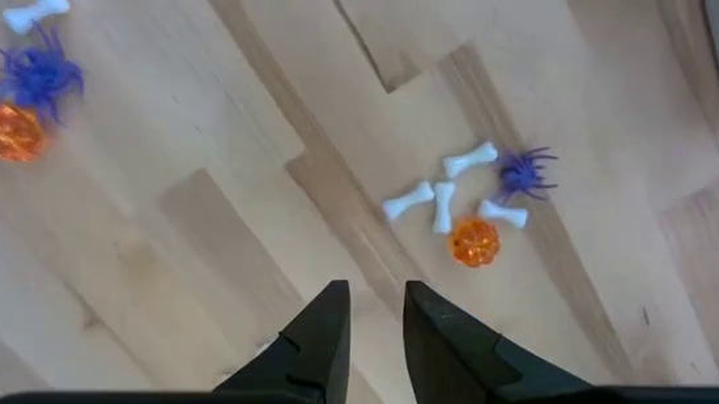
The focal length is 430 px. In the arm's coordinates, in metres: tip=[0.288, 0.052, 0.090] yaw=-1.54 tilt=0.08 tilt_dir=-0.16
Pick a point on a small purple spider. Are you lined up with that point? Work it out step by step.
Small purple spider: pixel (41, 76)
Where the gripper would land: (362, 213)
Gap right in the image: about -0.133 m
Gap up in the image: about 0.060 m
Image right, in the arm's axes = (cos(yaw), sin(yaw)) = (cos(-1.54), sin(-1.54)) = (0.031, -1.000)
Image up, in the arm's axes = (-sin(yaw), cos(yaw)) = (1.000, 0.031)
Move = gap right * image right + gap up * image up = -0.133 * (0.031, -1.000) + 0.060 * (1.000, 0.031) = (0.056, 0.135) m
New position = tip + move = (0.288, 0.052) + (0.056, 0.135) = (0.344, 0.187) m
Distance to move = sqrt(0.056^2 + 0.135^2) = 0.146 m
Lined up (within 0.02 m)? 0.146 >= 0.02, so no
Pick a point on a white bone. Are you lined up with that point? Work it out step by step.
White bone: pixel (485, 154)
Where the gripper would land: (362, 213)
Gap right in the image: about 0.057 m
Gap up in the image: about 0.027 m
Image right, in the arm's axes = (cos(yaw), sin(yaw)) = (cos(-1.54), sin(-1.54)) = (0.031, -1.000)
Image up, in the arm's axes = (-sin(yaw), cos(yaw)) = (1.000, 0.031)
Move = gap right * image right + gap up * image up = 0.057 * (0.031, -1.000) + 0.027 * (1.000, 0.031) = (0.029, -0.056) m
New position = tip + move = (0.288, 0.052) + (0.029, -0.056) = (0.317, -0.004) m
Distance to move = sqrt(0.029^2 + (-0.056)^2) = 0.063 m
Lined up (within 0.02 m)? 0.063 >= 0.02, so no
